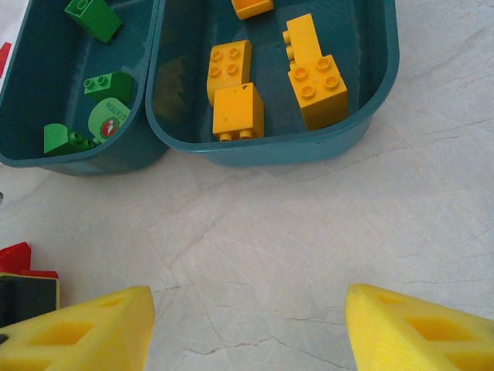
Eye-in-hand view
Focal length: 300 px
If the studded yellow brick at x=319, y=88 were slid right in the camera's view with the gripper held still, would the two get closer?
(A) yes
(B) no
B
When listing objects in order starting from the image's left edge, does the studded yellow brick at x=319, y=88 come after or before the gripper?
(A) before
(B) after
B
